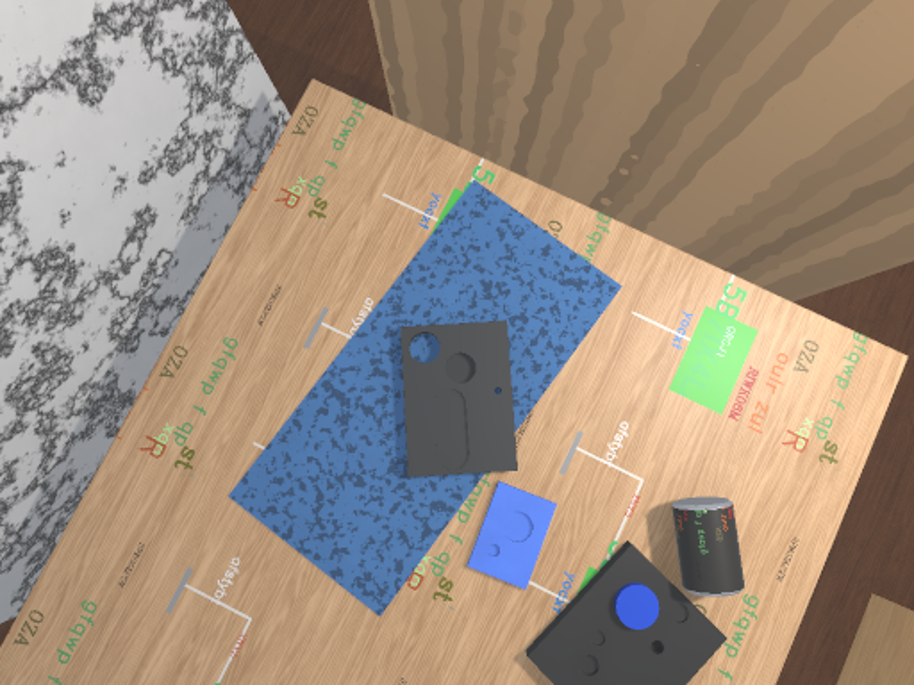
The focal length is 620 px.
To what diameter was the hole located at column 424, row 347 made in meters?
0.043
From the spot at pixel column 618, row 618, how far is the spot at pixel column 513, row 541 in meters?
0.163
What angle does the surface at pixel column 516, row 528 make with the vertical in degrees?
88
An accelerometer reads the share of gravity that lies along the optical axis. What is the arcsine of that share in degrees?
83
